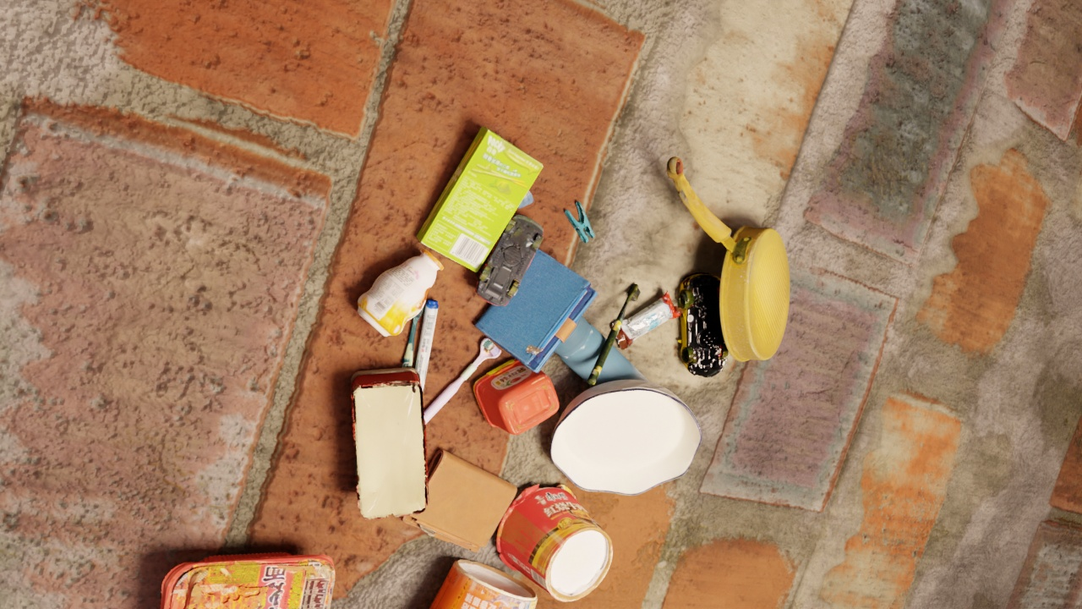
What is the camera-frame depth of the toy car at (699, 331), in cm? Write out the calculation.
Edge pixels: (695, 272), (707, 377)
True size parallel to the image plane ≈ 15.4 cm
Apparent size = √((707 - 695)² + (377 - 272)²) = 106 px
Focal length ≈ 780 px
Distance from the camera = focal length · true size / apparent size = 780 · 15.4 / 106 = 113.3 cm
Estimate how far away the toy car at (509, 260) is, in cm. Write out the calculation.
Edge pixels: (531, 219), (487, 302)
True size parallel to the image plane ≈ 11.7 cm
Apparent size = √((531 - 487)² + (302 - 219)²) = 94 px
Distance from the camera = focal length · true size / apparent size = 780 · 11.7 / 94 = 97.1 cm
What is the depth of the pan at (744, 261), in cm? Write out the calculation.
Edge pixels: (676, 157), (745, 362)
True size parallel to the image plane ≈ 30.0 cm
Apparent size = √((745 - 676)² + (362 - 157)²) = 216 px
Distance from the camera = focal length · true size / apparent size = 780 · 30.0 / 216 = 108.3 cm
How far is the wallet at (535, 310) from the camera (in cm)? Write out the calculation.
Edge pixels: (568, 267), (503, 350)
True size parallel to the image plane ≈ 13.3 cm
Apparent size = √((568 - 503)² + (350 - 267)²) = 105 px
Distance from the camera = focal length · true size / apparent size = 780 · 13.3 / 105 = 98.8 cm
